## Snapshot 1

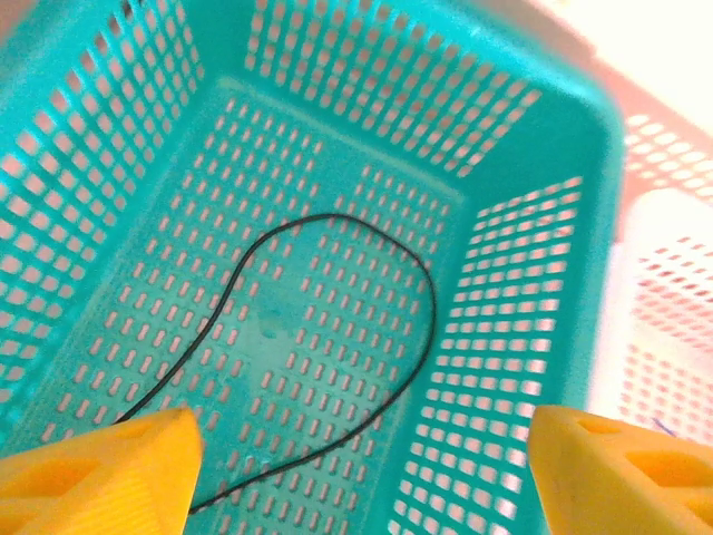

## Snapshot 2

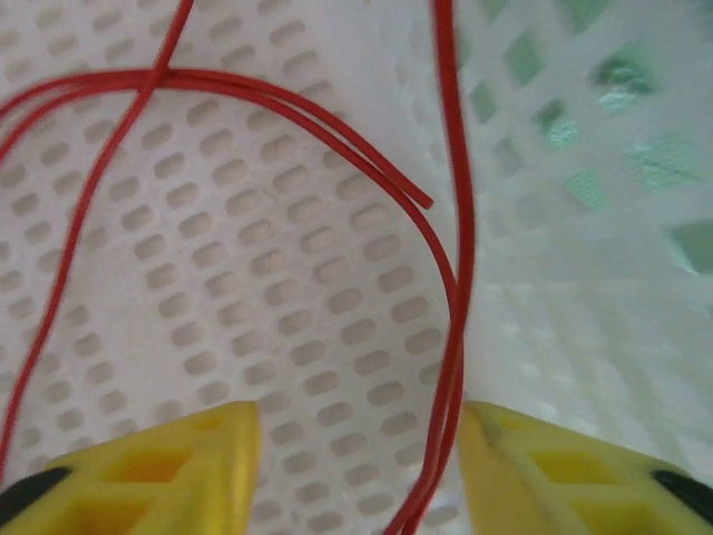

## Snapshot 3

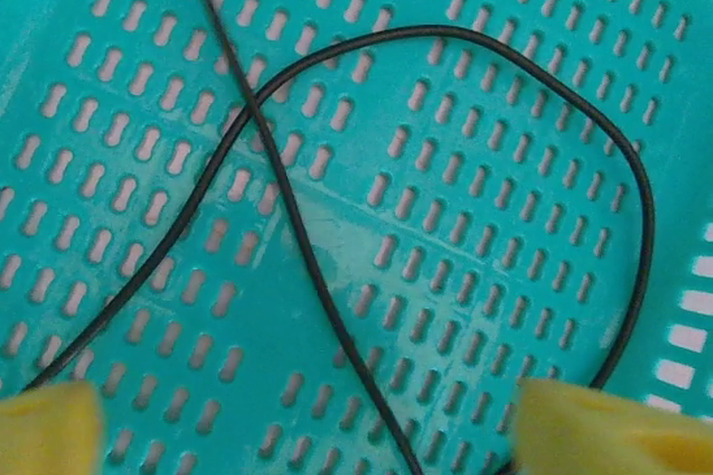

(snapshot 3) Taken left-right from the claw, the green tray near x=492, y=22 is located 2.2 inches right.
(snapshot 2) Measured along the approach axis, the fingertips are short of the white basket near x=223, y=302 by 1.6 inches.
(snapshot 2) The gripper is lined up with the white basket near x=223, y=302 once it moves 1.6 inches left and 0.2 inches up.
